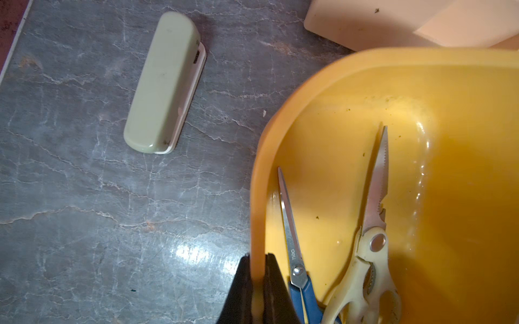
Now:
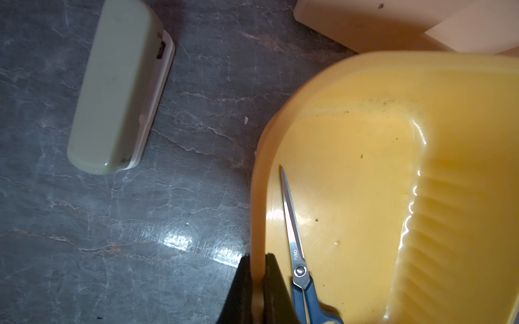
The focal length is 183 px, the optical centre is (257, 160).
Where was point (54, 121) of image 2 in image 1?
[108, 115]
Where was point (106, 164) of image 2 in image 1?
[151, 145]
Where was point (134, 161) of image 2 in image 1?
[171, 147]
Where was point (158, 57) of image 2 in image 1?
[194, 62]
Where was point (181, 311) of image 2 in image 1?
[205, 288]
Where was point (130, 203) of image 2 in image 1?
[164, 185]
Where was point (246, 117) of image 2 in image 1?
[264, 111]
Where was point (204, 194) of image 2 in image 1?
[228, 178]
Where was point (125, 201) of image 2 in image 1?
[160, 183]
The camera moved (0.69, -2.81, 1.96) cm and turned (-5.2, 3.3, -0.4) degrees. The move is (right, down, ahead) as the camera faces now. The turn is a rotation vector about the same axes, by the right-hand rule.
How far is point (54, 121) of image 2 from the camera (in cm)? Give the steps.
Match in image 1: (108, 115)
Lens distortion: small
Without the rotation = (108, 115) rotated by (5.2, -3.3, 0.4) degrees = (85, 93)
Parallax in x = 85 - 54 = 31 px
Pixels from centre = 85 - 257 = -172 px
Depth = (focal length * move right - pixels from centre * move ahead) / parallax = (183 * 0.69 - (-172) * 1.96) / 31 = (126.27 - (-337.12)) / 31 = 463.39 / 31 = 14.9 cm
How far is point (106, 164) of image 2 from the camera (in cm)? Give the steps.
Match in image 1: (151, 145)
Lens distortion: small
Without the rotation = (151, 145) rotated by (5.2, -3.3, 0.4) degrees = (135, 126)
Parallax in y = 126 - 164 = -38 px
Pixels from centre = 126 - 160 = -34 px
Depth = (focal length * move down - pixels from centre * move ahead) / parallax = (183 * (-2.81) - (-34) * 1.96) / (-38) = (-514.23 - (-66.64)) / (-38) = -447.59 / (-38) = 11.8 cm
